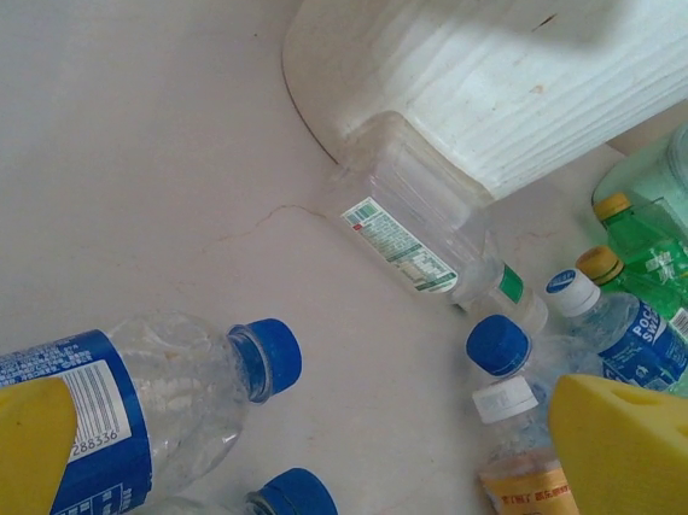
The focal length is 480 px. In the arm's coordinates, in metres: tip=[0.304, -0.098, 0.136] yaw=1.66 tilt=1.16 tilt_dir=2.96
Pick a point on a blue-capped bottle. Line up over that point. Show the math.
Blue-capped bottle: at (163, 385)
Going straight down, the gripper lands at: (186, 459)
Offset right in the image ~ -0.012 m
Offset up in the image ~ 0.019 m
Image right, in the arm's axes = (cos(yaw), sin(yaw)) = (cos(1.66), sin(1.66)) = (-0.089, 0.996)
Image up, in the arm's axes = (-sin(yaw), cos(yaw)) = (-0.996, -0.089)
Move = offset right * image right + offset up * image up = -0.012 * (-0.089, 0.996) + 0.019 * (-0.996, -0.089) = (-0.018, -0.014) m
Goal = tip + move = (0.304, -0.098) + (-0.018, -0.014) = (0.286, -0.112) m
Distance to move = sqrt((-0.018)**2 + (-0.014)**2) = 0.023 m
Lined up before the move (within 0.02 m)? 0.023 >= 0.02, so no
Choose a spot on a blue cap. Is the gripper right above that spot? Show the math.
Blue cap: at (499, 345)
Going straight down, the gripper lands at: (186, 459)
Offset right in the image ~ 0.175 m
Offset up in the image ~ 0.076 m
Image right, in the arm's axes = (cos(yaw), sin(yaw)) = (cos(1.66), sin(1.66)) = (-0.089, 0.996)
Image up, in the arm's axes = (-sin(yaw), cos(yaw)) = (-0.996, -0.089)
Move = offset right * image right + offset up * image up = 0.175 * (-0.089, 0.996) + 0.076 * (-0.996, -0.089) = (-0.091, 0.168) m
Goal = tip + move = (0.304, -0.098) + (-0.091, 0.168) = (0.213, 0.070) m
Distance to move = sqrt((-0.091)**2 + 0.168**2) = 0.191 m
Lined up (within 0.02 m)? 0.191 >= 0.02, so no
